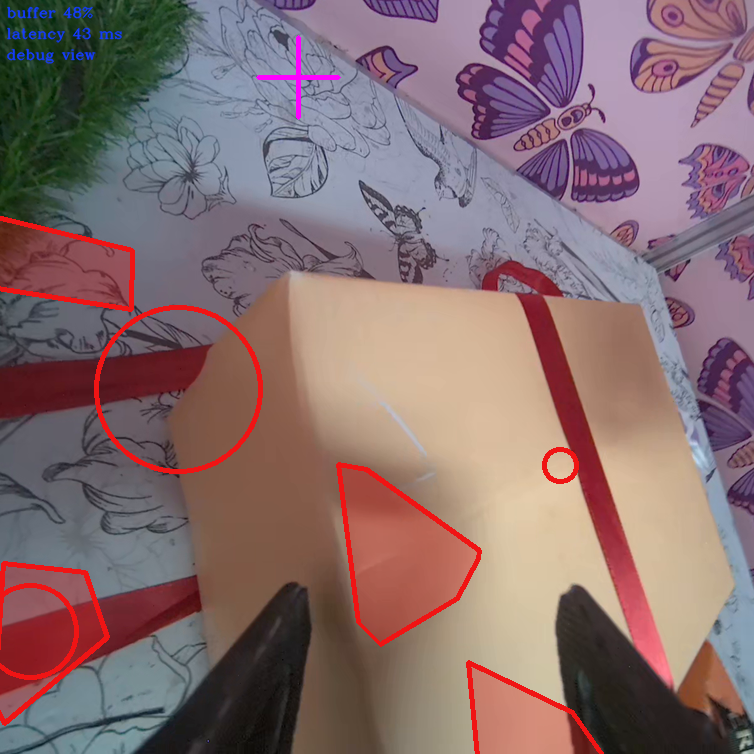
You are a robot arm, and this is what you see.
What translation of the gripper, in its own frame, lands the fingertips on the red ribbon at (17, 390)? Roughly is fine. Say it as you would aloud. Left by seven inches, up by zero inches, forward by three inches.
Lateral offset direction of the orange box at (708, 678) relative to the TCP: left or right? Right.
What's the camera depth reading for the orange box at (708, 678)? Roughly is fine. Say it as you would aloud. Eleven inches.
